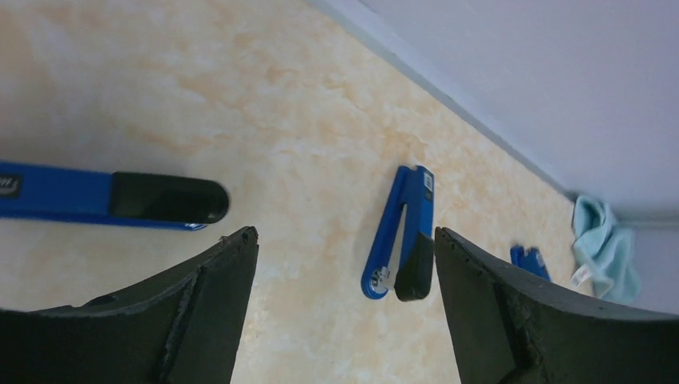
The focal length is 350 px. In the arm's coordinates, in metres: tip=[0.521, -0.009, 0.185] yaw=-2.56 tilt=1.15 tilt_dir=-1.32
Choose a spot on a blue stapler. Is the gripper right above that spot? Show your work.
Blue stapler: at (411, 195)
Spot straight below the gripper: (227, 243)
Error right in the image ≈ 0.186 m
Error up in the image ≈ 0.054 m
Image right, in the arm's axes = (cos(yaw), sin(yaw)) = (cos(-2.56), sin(-2.56)) = (-0.836, -0.549)
Image up, in the arm's axes = (-sin(yaw), cos(yaw)) = (0.549, -0.836)
Move = error right × image right + error up × image up = 0.186 × (-0.836, -0.549) + 0.054 × (0.549, -0.836) = (-0.126, -0.147) m
Target = tip + move = (0.521, -0.009) + (-0.126, -0.147) = (0.395, -0.156) m
Distance to move = √((-0.126)² + (-0.147)²) = 0.194 m
Lined up (within 0.02 m)? 0.194 ≥ 0.02, so no
